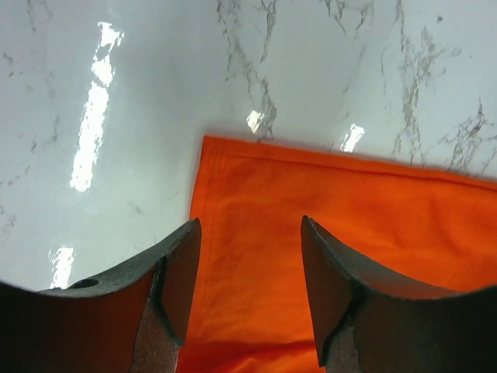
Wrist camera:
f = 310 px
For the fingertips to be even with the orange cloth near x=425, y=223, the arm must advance 0.053 metres.
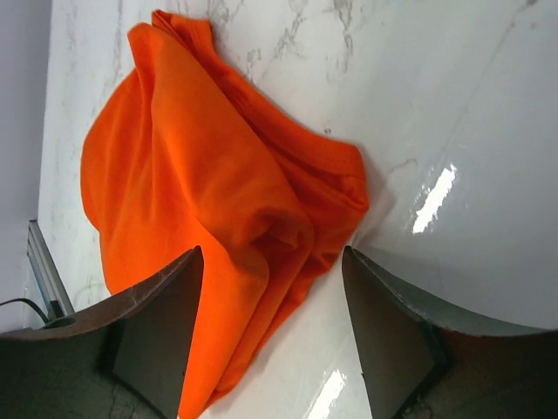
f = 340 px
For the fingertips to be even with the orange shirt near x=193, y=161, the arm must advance 0.033 metres.
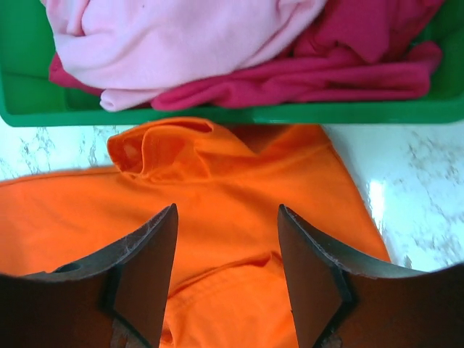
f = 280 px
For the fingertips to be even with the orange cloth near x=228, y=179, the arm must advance 0.078 metres.
